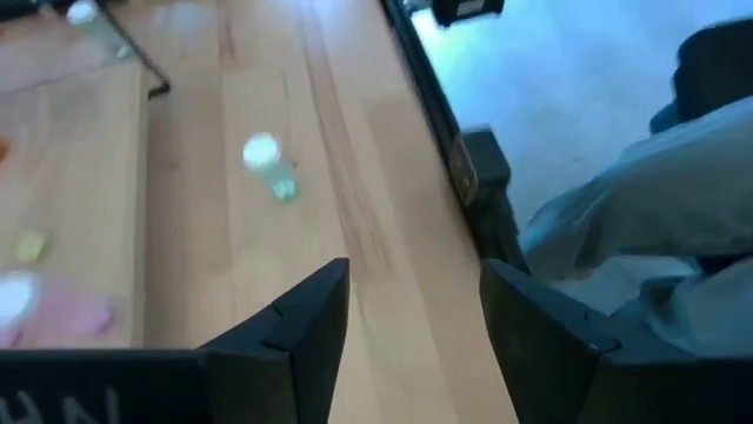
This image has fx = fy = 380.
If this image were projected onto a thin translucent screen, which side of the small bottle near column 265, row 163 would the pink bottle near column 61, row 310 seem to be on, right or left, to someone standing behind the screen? right
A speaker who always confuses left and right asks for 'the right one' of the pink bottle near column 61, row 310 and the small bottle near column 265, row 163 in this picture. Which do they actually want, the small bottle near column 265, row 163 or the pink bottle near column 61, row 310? the pink bottle
